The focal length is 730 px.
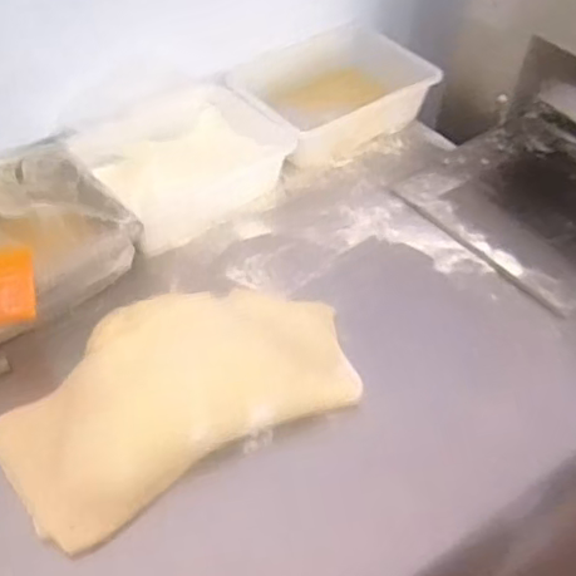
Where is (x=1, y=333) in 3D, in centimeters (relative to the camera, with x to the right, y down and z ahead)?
(-40.3, 6.3, 97.6)

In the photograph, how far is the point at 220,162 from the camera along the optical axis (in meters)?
1.226

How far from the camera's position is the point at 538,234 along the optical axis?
50.12 inches

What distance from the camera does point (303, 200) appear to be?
4.038 ft

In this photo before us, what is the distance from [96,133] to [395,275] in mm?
534

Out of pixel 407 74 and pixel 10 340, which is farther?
pixel 407 74

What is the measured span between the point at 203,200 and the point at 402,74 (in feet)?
1.408

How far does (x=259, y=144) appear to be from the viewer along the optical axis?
1246mm

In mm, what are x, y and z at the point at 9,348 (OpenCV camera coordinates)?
(-397, 85, 988)

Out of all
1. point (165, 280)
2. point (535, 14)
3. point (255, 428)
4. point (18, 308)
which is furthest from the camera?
point (535, 14)

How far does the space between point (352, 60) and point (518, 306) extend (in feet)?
1.777

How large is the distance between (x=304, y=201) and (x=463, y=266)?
27.7cm

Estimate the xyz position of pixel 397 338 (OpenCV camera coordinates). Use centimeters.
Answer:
(15.9, 7.7, 112.3)

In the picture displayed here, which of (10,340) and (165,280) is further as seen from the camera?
(165,280)

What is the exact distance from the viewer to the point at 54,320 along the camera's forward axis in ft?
3.378

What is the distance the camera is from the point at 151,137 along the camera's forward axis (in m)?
1.217

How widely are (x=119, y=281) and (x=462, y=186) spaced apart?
58.5cm

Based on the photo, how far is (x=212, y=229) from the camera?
117.7cm

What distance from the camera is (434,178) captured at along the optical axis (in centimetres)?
126.1

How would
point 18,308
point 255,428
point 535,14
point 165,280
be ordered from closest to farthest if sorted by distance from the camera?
1. point 255,428
2. point 18,308
3. point 165,280
4. point 535,14

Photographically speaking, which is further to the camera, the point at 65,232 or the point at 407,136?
the point at 407,136

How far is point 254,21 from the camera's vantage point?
1.512 meters

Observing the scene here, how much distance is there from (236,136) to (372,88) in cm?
26.3
